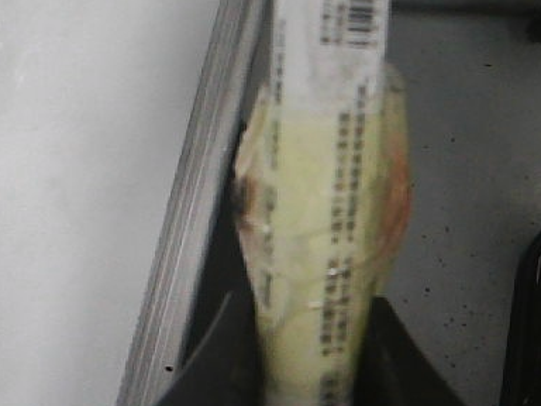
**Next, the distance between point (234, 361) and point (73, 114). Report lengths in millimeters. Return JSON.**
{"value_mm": 176}

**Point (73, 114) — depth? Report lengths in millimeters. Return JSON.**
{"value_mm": 247}

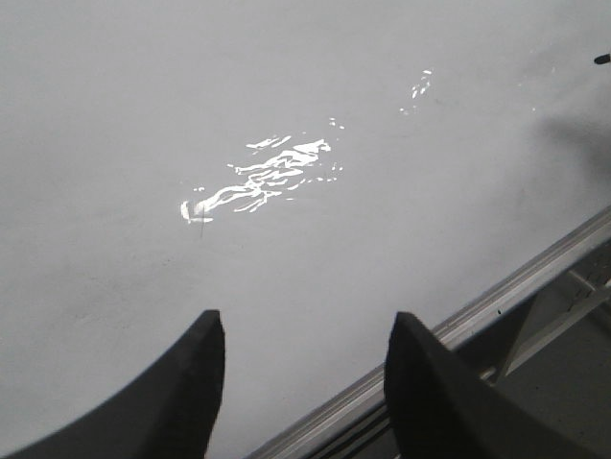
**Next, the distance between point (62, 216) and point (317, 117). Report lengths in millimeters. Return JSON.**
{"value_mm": 137}

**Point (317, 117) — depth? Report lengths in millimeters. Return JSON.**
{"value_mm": 259}

